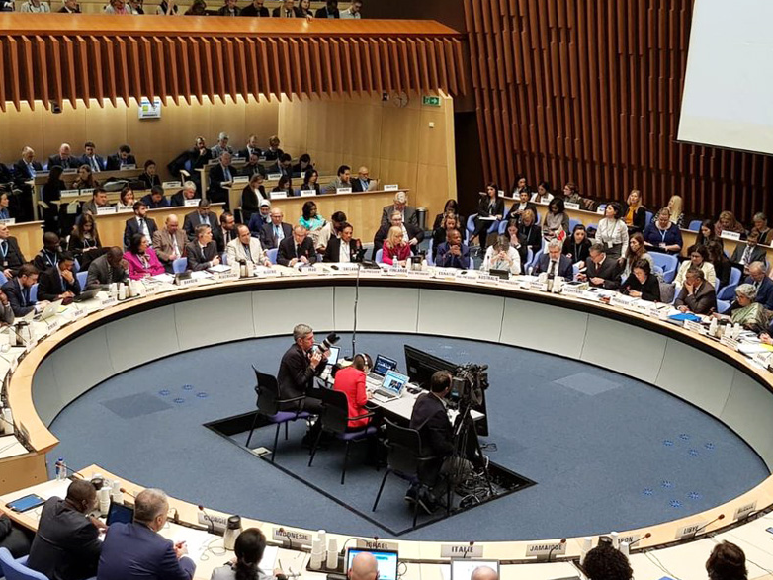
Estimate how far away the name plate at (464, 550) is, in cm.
521.1
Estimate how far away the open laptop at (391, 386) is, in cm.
813.3
